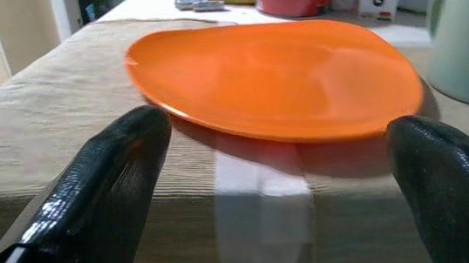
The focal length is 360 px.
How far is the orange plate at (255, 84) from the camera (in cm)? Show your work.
Real size ≈ 20.1 cm
Edge pixels: (143, 93), (416, 73)
Apparent size = √((416 - 143)² + (93 - 73)²) = 274 px
Depth = focal length · real size / apparent size = 360 · 20.1 / 274 = 26.4 cm
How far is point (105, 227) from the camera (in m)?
0.065
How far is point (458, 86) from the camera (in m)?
0.257
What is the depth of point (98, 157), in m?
0.069
